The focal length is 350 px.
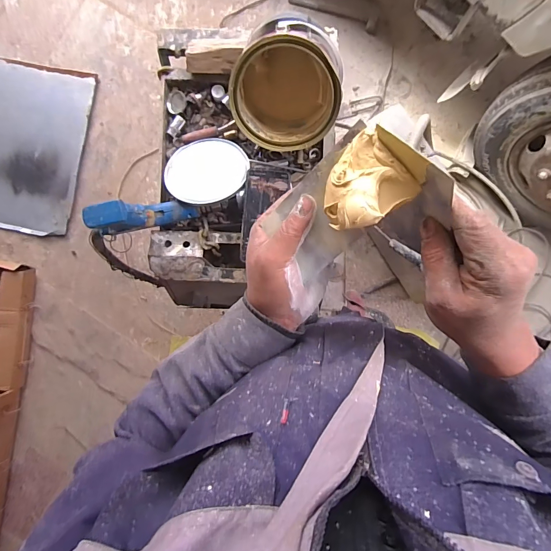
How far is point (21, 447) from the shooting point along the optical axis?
5.679 feet

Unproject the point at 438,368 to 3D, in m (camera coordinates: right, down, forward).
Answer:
(0.182, 0.103, 0.393)

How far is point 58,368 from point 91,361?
0.591 ft

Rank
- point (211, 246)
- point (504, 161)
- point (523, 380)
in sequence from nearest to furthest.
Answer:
point (523, 380), point (211, 246), point (504, 161)

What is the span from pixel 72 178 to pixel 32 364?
897mm

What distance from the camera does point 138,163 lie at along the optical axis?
1615 millimetres

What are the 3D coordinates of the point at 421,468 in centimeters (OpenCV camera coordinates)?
(9.9, 13.1, 23.8)

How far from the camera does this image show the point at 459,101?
1535 mm

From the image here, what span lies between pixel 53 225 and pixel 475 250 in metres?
1.789

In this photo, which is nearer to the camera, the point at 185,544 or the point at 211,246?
the point at 185,544

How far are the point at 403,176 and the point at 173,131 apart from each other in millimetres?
524

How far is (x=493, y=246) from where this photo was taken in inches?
10.29

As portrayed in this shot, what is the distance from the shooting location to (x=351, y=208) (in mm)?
280

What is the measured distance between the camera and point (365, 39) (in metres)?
1.568

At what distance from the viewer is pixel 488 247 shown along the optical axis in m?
0.262

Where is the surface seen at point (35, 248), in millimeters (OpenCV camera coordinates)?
(-1134, -126, 1664)

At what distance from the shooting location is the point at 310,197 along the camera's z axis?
0.318m

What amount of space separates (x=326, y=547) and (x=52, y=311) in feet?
5.856

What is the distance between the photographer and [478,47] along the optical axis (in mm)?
1658

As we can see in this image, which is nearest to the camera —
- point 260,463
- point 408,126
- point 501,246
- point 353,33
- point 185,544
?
point 185,544

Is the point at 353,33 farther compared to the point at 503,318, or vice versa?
the point at 353,33

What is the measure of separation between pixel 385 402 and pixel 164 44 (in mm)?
721

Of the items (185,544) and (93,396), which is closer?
(185,544)
